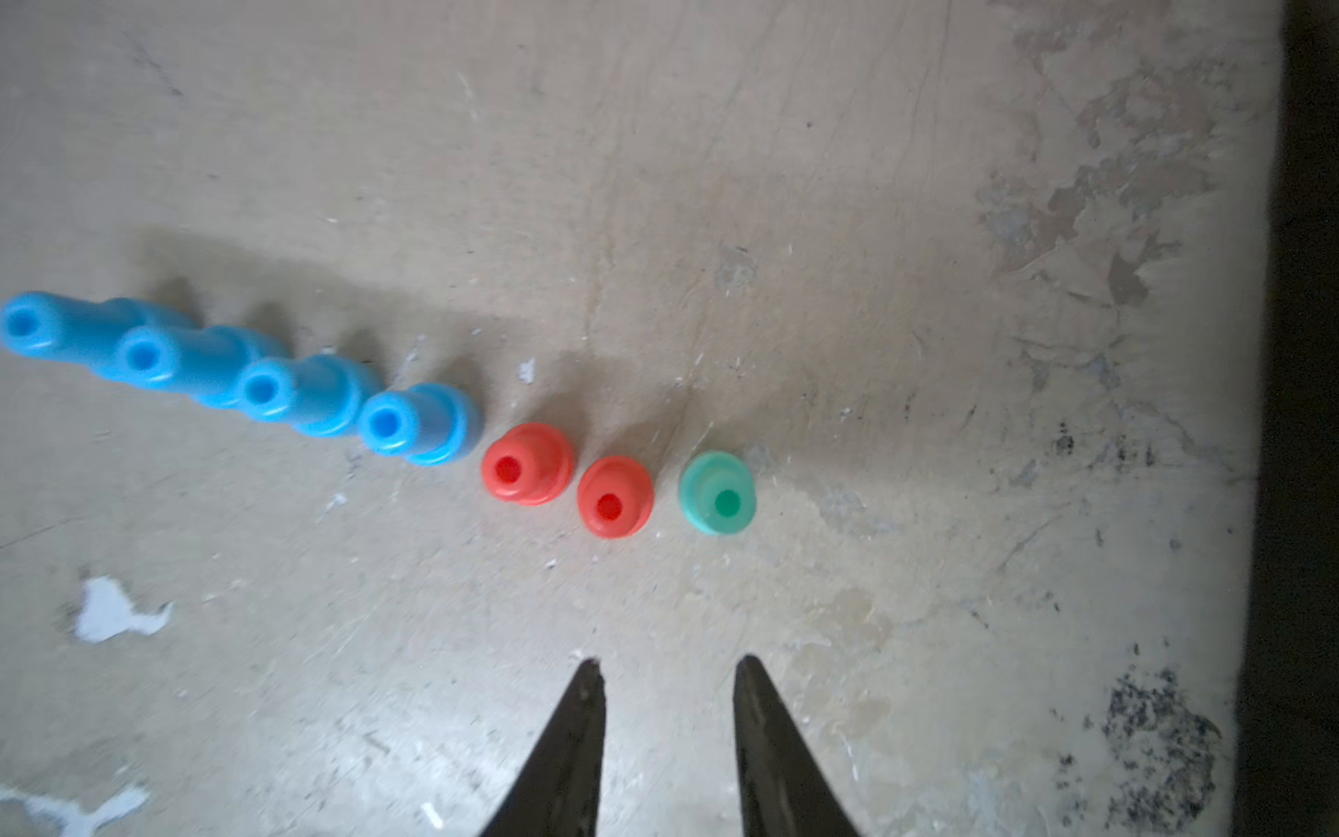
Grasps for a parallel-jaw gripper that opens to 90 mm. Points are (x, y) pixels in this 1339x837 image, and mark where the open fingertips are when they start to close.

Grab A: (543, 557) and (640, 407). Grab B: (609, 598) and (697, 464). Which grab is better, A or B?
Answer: A

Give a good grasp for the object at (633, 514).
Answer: [[556, 541], [604, 412]]

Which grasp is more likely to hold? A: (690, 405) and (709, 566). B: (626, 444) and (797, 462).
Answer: A

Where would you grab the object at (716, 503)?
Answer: [[690, 423], [730, 545]]

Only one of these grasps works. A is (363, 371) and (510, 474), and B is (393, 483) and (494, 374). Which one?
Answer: B

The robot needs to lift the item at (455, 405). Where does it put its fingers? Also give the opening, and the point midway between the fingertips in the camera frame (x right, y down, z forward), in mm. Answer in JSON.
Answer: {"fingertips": [[439, 497], [450, 351]], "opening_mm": 47, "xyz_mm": [-76, 2, 162]}

